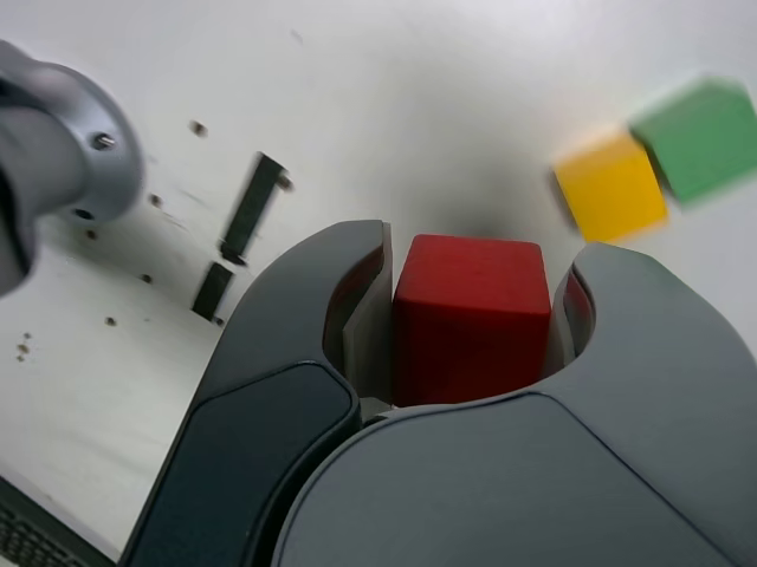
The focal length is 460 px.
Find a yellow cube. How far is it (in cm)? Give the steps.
Pixel: (609, 187)
Edge pixels: (592, 145), (628, 235)
Size in pixels = √((628 - 592)² + (235 - 145)²) = 97 px
Real size ≈ 5.1 cm
Depth = focal length × real size / size in pixels = 460 × 5.1 / 97 = 24.2 cm
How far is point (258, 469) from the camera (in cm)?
6.3
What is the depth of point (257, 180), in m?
0.300
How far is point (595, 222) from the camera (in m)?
0.234
